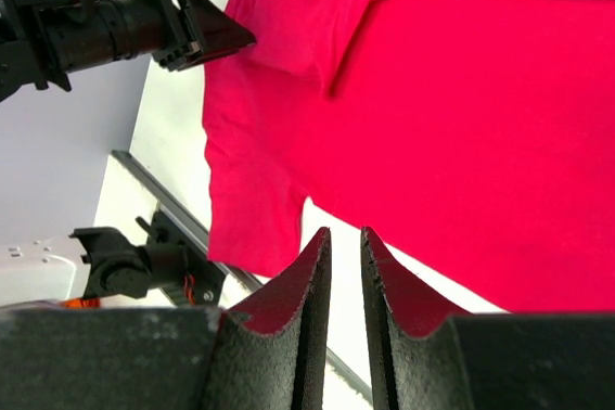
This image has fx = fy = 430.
**How far in front of the end effector tip, along its axis, is the red cloth near column 464, row 76? [cm]**
21.7 cm

**Is the red cloth near column 464, row 76 located on the left relative to the gripper in this image?**
No

